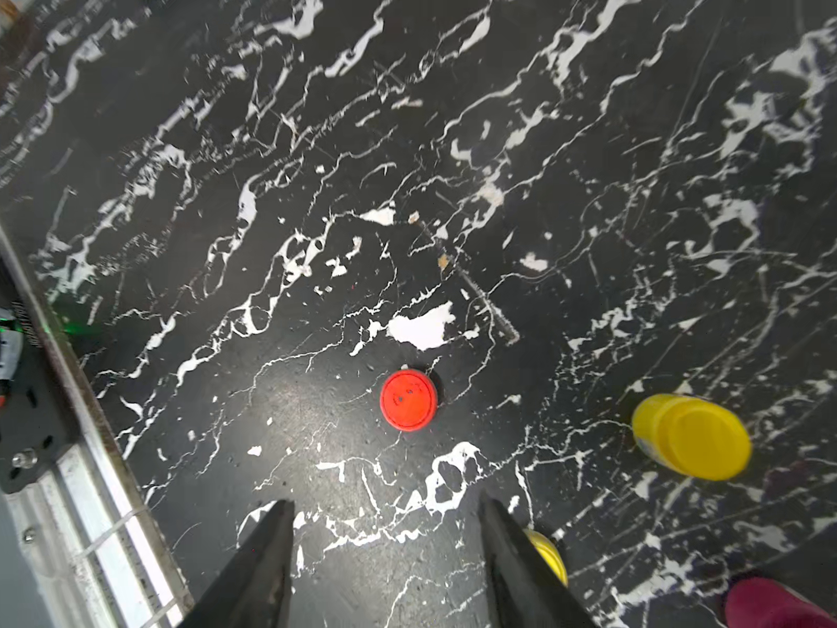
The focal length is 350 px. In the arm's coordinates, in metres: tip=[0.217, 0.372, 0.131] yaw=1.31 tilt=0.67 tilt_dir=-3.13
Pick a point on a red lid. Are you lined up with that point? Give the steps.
Red lid: pixel (408, 401)
Spot straight below the gripper: (430, 446)
Error right in the picture ≈ -0.012 m
Error up in the picture ≈ 0.025 m
Picture right, in the arm's axes = (cos(yaw), sin(yaw)) = (cos(1.31), sin(1.31)) = (0.258, 0.966)
Picture up, in the arm's axes = (-sin(yaw), cos(yaw)) = (-0.966, 0.258)
Move = error right × picture right + error up × picture up = -0.012 × (0.258, 0.966) + 0.025 × (-0.966, 0.258) = (-0.027, -0.005) m
Target = tip + move = (0.217, 0.372) + (-0.027, -0.005) = (0.190, 0.367) m
Length of the move = √((-0.027)² + (-0.005)²) = 0.027 m
Lined up (within 0.02 m)? 0.027 ≥ 0.02, so no
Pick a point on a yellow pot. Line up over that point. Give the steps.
Yellow pot: pixel (688, 435)
Spot straight below the gripper: (430, 446)
Error right in the picture ≈ 0.116 m
Error up in the picture ≈ 0.013 m
Picture right, in the arm's axes = (cos(yaw), sin(yaw)) = (cos(1.31), sin(1.31)) = (0.258, 0.966)
Picture up, in the arm's axes = (-sin(yaw), cos(yaw)) = (-0.966, 0.258)
Move = error right × picture right + error up × picture up = 0.116 × (0.258, 0.966) + 0.013 × (-0.966, 0.258) = (0.017, 0.115) m
Target = tip + move = (0.217, 0.372) + (0.017, 0.115) = (0.234, 0.487) m
Length of the move = √(0.017² + 0.115²) = 0.116 m
Lined up before the move (within 0.02 m)? 0.116 ≥ 0.02, so no
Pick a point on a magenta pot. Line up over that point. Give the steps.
Magenta pot: pixel (770, 603)
Spot straight below the gripper: (430, 446)
Error right in the picture ≈ 0.150 m
Error up in the picture ≈ -0.054 m
Picture right, in the arm's axes = (cos(yaw), sin(yaw)) = (cos(1.31), sin(1.31)) = (0.258, 0.966)
Picture up, in the arm's axes = (-sin(yaw), cos(yaw)) = (-0.966, 0.258)
Move = error right × picture right + error up × picture up = 0.150 × (0.258, 0.966) + (-0.054) × (-0.966, 0.258) = (0.091, 0.131) m
Target = tip + move = (0.217, 0.372) + (0.091, 0.131) = (0.308, 0.503) m
Length of the move = √(0.091² + 0.131²) = 0.160 m
Lined up before the move (within 0.02 m)? 0.160 ≥ 0.02, so no
